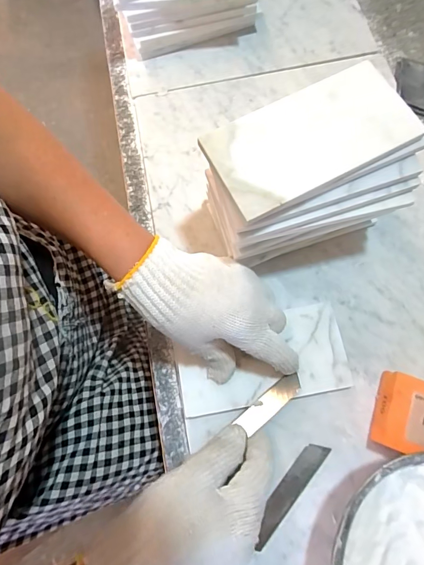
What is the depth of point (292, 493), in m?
0.31
